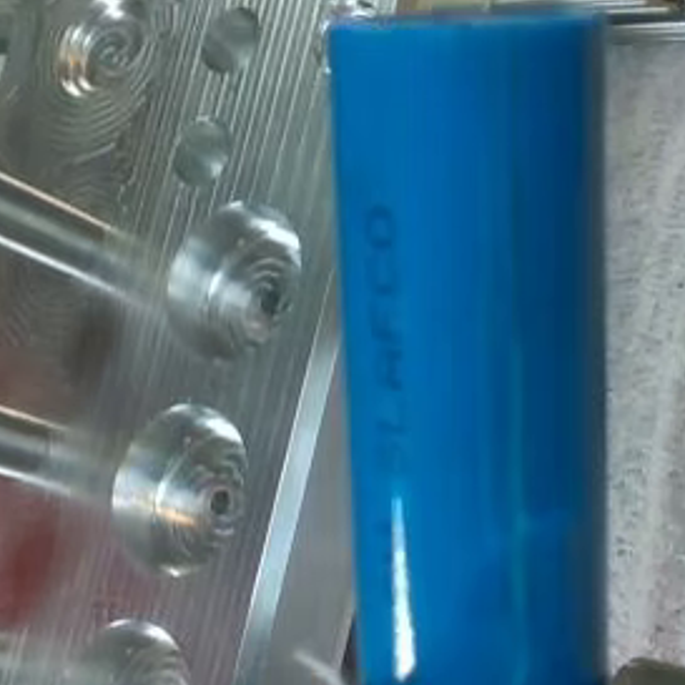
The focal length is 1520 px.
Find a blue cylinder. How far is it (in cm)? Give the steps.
Pixel: (467, 116)
Endpoints: (352, 465), (603, 463)
Apparent span = sqrt((603 - 352)^2 + (465 - 463)^2) = 251 px
True span: about 1.3 cm
Distance from the camera = focal length * true span / apparent span = 1520 * 1.3 / 251 = 7.9 cm
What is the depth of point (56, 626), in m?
0.36
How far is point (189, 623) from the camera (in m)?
0.34
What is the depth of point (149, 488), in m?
0.35
